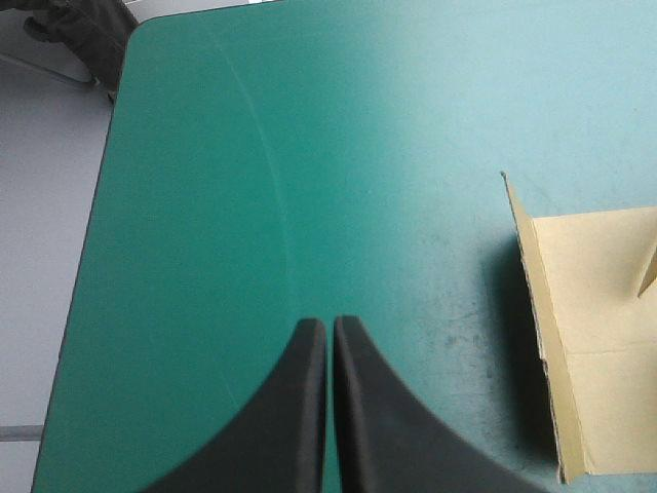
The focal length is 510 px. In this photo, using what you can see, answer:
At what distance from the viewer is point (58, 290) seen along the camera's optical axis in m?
1.28

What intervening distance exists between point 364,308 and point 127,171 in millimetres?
241

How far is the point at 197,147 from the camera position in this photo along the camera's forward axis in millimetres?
451

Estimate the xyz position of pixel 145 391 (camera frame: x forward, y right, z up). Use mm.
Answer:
(372, -130, -124)

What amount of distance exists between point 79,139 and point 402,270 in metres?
1.33

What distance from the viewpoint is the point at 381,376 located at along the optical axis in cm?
8.9

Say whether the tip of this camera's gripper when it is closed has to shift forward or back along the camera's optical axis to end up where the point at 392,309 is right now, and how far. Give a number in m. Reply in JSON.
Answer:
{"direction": "forward", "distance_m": 0.258}

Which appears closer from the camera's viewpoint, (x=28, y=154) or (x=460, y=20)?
(x=460, y=20)

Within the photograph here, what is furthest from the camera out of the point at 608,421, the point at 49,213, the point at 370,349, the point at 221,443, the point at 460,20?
the point at 49,213

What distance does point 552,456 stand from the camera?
322mm

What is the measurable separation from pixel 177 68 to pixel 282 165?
157mm

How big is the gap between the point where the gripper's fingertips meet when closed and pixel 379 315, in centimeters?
26.4

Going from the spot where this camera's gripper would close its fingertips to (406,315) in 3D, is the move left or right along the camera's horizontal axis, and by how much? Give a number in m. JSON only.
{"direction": "right", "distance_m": 0.059}

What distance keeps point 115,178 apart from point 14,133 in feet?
4.28

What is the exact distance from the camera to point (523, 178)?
39.9 cm

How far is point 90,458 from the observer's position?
1.178 ft

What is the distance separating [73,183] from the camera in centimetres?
140.0

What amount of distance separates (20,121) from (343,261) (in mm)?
1485

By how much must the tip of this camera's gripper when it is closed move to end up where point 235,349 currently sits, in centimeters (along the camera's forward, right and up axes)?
(25.4, -6.7, -6.3)

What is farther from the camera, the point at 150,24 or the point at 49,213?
the point at 49,213

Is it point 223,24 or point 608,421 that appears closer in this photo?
point 608,421

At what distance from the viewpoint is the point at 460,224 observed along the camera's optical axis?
39.3 centimetres

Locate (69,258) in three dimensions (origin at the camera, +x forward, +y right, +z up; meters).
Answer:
(1.313, -0.654, -0.096)

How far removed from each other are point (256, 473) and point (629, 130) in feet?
1.41

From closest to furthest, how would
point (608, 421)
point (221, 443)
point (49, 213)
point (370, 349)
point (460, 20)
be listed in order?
1. point (221, 443)
2. point (370, 349)
3. point (608, 421)
4. point (460, 20)
5. point (49, 213)

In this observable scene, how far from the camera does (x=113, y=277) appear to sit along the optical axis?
0.41 meters

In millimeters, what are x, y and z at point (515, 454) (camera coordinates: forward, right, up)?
(327, 122, -149)
